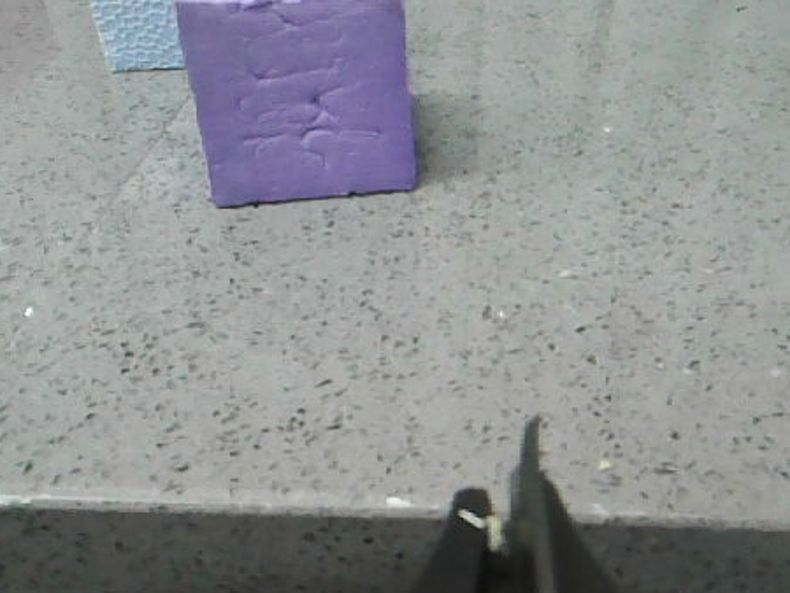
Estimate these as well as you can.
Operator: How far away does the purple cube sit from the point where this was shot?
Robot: Close to 8.8 inches.
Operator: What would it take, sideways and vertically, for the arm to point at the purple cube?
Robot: Move the gripper 2.2 inches left and 2.5 inches up.
